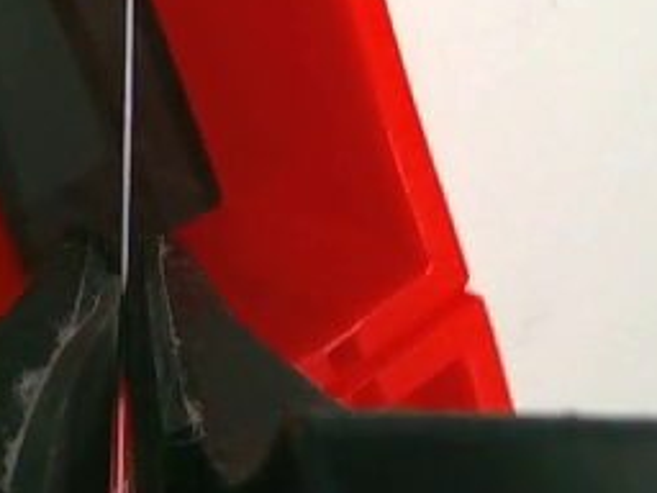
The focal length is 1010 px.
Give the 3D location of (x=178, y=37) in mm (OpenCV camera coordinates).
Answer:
(-35, -49, 234)

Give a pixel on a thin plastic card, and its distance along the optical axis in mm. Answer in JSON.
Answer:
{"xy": [124, 68], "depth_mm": 235}

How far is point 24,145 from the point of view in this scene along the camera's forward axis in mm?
226

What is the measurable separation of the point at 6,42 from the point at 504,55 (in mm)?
163

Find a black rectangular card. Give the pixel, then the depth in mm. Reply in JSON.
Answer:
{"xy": [6, 55], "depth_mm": 218}

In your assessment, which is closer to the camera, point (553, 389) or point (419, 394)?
point (419, 394)

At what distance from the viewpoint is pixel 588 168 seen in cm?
35.6

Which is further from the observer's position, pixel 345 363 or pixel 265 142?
pixel 265 142

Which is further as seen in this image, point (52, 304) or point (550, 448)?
point (52, 304)

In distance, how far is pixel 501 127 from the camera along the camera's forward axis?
1.071 feet

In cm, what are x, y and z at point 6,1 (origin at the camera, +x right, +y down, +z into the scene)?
(-7.2, -5.5, 21.5)

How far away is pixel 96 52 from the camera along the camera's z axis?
0.230m

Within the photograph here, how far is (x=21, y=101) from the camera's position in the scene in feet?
0.732

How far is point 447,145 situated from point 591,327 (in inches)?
3.91

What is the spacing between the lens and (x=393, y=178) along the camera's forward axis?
198mm

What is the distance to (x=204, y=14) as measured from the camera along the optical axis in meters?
0.218

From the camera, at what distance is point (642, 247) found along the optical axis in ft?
1.253

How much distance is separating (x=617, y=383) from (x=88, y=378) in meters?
0.326
